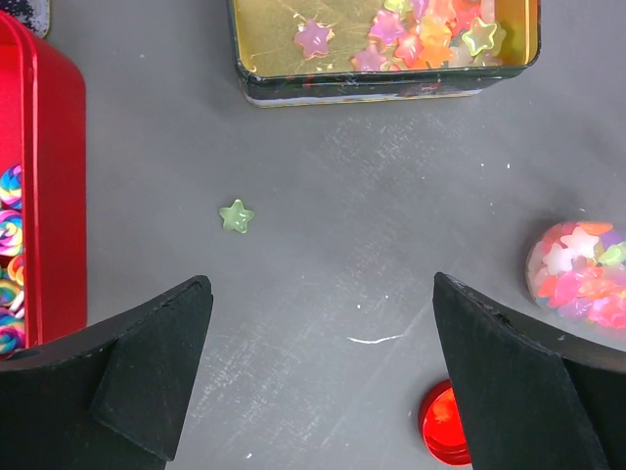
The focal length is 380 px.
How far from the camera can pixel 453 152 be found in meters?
0.270

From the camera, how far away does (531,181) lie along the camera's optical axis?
28.2 cm

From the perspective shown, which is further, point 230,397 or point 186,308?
point 230,397

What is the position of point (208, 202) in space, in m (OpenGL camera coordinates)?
(-0.070, 0.022, -0.247)

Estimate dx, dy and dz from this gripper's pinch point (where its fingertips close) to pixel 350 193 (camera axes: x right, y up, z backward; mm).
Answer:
(21, 48, -112)

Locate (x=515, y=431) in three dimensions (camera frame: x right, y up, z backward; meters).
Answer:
(0.045, -0.044, -0.085)

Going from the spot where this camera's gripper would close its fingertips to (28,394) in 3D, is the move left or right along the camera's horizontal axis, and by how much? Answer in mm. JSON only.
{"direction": "left", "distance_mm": 46}

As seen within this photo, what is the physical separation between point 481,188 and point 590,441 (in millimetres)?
235

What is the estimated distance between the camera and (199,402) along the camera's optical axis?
0.258 meters

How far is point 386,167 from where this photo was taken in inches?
10.36

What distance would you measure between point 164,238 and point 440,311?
0.180 m

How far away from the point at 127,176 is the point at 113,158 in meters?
0.014

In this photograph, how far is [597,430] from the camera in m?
0.061

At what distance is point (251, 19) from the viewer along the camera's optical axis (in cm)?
23.6

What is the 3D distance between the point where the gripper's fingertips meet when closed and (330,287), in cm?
11.7

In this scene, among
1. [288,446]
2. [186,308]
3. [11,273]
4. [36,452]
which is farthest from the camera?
[288,446]

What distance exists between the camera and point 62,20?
22.4 centimetres

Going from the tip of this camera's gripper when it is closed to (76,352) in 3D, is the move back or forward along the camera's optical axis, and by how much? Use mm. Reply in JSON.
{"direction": "back", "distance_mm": 74}

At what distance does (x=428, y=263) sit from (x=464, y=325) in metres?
0.163

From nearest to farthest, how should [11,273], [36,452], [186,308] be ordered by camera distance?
[36,452], [186,308], [11,273]

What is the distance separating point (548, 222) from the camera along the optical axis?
0.287 m

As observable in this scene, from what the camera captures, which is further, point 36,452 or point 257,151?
point 257,151

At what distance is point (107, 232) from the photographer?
0.239m

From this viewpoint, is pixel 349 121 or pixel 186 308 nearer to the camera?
pixel 186 308

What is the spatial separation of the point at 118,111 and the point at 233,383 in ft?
0.626

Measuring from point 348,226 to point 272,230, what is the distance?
0.052 meters

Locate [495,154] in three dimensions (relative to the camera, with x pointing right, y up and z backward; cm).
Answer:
(12.8, 5.9, -27.5)
